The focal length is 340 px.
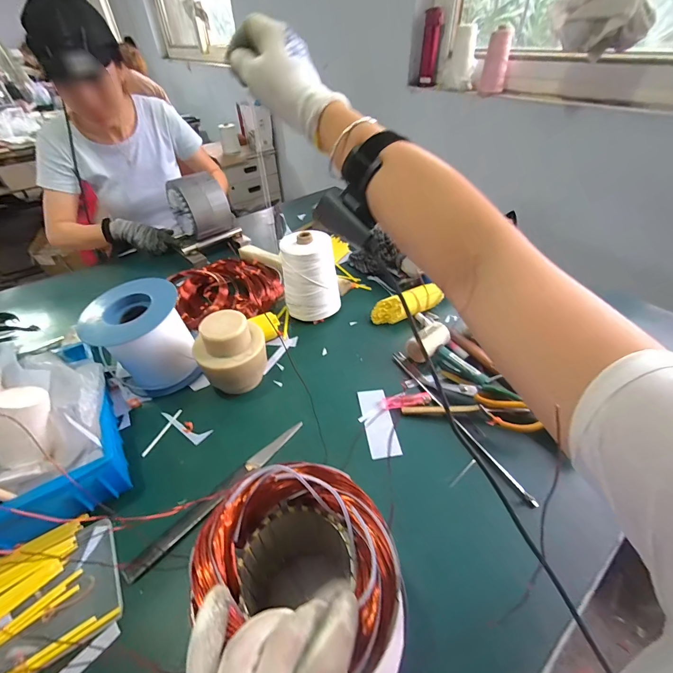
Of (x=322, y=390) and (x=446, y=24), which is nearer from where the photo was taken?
(x=322, y=390)

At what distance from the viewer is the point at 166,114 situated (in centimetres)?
103.2

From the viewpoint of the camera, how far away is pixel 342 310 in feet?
2.478

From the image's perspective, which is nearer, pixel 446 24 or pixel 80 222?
pixel 80 222

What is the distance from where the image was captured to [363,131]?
12.11 inches

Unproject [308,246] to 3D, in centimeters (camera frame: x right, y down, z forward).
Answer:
(-5.2, -16.8, 63.5)

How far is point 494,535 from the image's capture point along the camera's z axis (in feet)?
1.359

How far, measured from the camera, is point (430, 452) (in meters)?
0.491

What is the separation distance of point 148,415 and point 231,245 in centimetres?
58.2

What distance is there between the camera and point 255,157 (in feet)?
8.136

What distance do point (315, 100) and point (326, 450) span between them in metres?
0.431

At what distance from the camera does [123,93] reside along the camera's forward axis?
911 mm

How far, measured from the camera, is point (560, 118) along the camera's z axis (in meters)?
1.137

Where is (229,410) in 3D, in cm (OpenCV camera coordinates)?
(-17.8, 12.3, 56.5)

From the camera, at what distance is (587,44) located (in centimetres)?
85.6

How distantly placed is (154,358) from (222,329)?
0.486 ft

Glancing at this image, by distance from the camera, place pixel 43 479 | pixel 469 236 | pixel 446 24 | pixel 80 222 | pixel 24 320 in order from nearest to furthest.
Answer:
pixel 469 236 → pixel 43 479 → pixel 24 320 → pixel 80 222 → pixel 446 24

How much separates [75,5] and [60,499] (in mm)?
1027

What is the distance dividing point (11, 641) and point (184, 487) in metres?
0.202

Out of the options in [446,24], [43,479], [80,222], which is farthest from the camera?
[446,24]

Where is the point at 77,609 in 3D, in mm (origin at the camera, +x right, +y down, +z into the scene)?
(-279, 294, 366)

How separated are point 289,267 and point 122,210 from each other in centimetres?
74.1

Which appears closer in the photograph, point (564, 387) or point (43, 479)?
point (564, 387)
